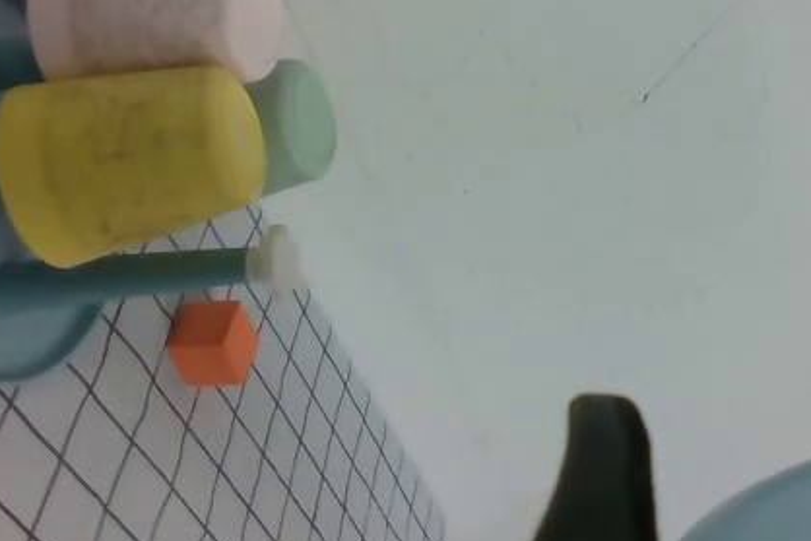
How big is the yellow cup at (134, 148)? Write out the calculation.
Physical size ≈ 11.0 cm
Edges: (0, 190), (255, 111)
Size in the image = √((255 - 0)² + (190 - 111)²) = 267 px
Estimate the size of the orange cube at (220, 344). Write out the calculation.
Physical size ≈ 5.5 cm
Edges: (167, 344), (257, 344)
Size in the image = 257 - 167 = 90 px
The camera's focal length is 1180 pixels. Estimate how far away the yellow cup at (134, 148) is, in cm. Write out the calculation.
Distance = focal length × physical size / size in the image = 1180 × 11.0 / 267 = 48.6 cm
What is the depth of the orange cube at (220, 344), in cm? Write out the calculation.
Distance = focal length × physical size / size in the image = 1180 × 5.5 / 90 = 72.1 cm
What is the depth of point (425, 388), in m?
1.01
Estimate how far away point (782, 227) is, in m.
0.82
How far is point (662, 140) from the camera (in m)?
0.79
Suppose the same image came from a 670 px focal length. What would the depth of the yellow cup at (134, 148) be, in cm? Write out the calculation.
Distance = focal length × physical size / size in the image = 670 × 11.0 / 267 = 27.6 cm
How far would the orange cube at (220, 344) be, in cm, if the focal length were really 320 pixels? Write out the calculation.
Distance = focal length × physical size / size in the image = 320 × 5.5 / 90 = 19.6 cm
